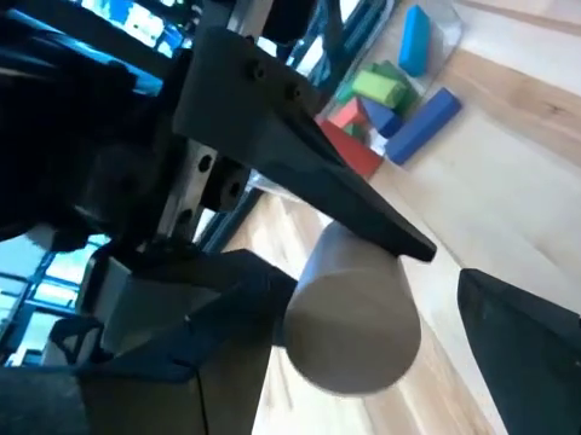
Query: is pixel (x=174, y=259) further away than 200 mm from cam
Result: No
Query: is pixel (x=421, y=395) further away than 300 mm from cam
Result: No
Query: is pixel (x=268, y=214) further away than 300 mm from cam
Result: Yes
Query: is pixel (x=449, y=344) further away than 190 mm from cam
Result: Yes
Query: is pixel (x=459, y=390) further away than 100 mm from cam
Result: Yes
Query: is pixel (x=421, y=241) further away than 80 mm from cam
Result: Yes
